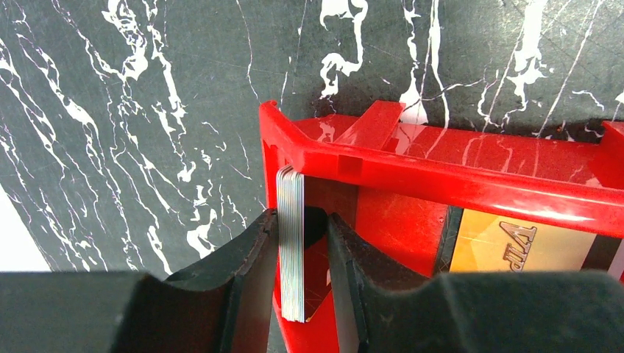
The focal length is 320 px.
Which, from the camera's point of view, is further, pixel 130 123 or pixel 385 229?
pixel 130 123

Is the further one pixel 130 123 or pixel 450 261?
pixel 130 123

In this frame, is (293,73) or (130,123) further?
(130,123)

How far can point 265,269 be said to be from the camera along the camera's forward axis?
106mm

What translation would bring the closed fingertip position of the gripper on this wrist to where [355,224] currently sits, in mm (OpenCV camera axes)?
(31, 8, 34)

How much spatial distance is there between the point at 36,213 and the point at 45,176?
0.226 ft

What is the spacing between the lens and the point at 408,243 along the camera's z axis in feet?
0.583

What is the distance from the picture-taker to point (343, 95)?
0.532 feet

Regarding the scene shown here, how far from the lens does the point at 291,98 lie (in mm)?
173

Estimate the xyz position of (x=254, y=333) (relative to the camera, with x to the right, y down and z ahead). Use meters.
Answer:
(-0.014, 0.043, 0.089)

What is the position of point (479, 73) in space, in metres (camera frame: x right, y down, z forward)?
(0.075, -0.046, 0.136)

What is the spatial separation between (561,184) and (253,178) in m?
0.159

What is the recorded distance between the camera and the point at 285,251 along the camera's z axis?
128mm

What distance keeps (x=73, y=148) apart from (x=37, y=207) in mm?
118

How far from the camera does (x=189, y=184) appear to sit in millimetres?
230

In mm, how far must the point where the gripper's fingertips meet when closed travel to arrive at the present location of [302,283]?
31

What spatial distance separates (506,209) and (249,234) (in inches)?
3.14

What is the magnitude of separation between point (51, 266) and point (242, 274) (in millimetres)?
426

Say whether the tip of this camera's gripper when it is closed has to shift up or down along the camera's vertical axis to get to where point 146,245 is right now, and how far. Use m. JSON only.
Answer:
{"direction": "down", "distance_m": 0.042}

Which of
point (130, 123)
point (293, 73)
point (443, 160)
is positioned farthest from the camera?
point (130, 123)

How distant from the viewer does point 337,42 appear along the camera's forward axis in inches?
6.01

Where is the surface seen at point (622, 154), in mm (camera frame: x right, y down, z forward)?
(108, -9, 108)

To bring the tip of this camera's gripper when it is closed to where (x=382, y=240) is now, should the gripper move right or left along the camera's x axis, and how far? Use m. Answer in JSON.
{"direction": "right", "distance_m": 0.046}

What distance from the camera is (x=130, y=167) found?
0.811 feet

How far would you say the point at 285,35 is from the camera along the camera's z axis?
0.527ft

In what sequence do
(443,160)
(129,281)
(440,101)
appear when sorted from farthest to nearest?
(440,101) → (443,160) → (129,281)

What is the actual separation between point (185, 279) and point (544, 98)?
0.151 metres
